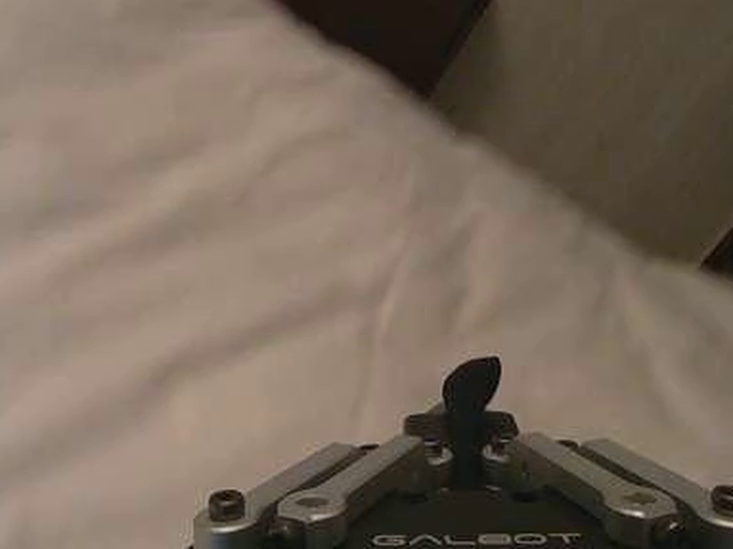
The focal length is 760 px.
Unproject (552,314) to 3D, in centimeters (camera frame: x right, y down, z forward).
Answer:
(20.7, 4.5, 83.0)

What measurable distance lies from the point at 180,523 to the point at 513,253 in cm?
65.9

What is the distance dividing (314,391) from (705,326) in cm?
88.2

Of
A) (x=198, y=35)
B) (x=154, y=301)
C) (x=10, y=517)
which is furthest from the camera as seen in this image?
(x=198, y=35)

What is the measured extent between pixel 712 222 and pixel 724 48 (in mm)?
785

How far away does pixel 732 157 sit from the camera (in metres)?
3.250

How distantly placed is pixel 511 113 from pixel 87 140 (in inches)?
113.45

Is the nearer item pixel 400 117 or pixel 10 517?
pixel 10 517

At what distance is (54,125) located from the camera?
55.1cm

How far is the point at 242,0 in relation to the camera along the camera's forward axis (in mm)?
1239

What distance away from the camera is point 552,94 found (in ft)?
10.515

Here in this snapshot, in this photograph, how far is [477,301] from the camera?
29.25 inches

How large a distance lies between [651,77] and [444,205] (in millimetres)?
2601

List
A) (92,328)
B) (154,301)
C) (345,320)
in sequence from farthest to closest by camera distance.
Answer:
(345,320) > (154,301) > (92,328)

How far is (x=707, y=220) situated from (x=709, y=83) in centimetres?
63.3

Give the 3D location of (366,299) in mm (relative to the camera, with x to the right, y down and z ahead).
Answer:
(2, 20, 598)

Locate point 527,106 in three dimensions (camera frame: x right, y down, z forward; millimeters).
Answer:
(703, -730, 3231)

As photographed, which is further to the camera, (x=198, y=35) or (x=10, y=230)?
(x=198, y=35)

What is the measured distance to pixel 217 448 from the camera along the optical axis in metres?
0.386

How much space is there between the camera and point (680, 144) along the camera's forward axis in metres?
3.245

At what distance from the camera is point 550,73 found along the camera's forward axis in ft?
10.407

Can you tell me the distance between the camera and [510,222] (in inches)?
40.81

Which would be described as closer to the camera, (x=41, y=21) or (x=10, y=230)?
(x=10, y=230)
